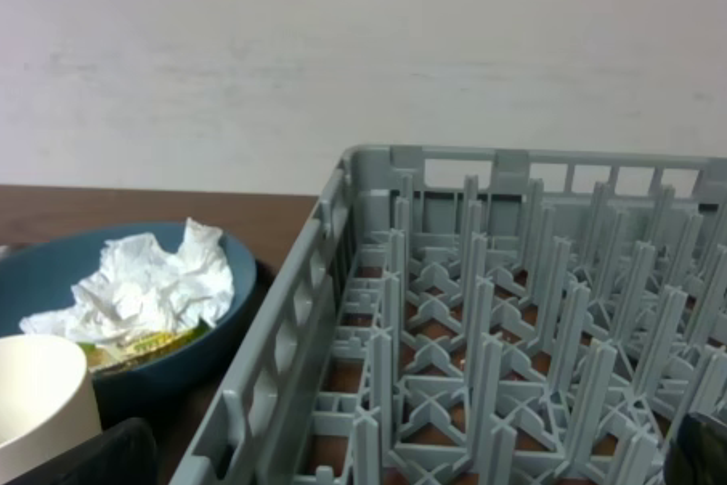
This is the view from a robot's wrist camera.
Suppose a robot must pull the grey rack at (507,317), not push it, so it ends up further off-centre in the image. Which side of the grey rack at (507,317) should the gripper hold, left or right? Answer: right
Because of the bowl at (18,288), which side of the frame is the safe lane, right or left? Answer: right
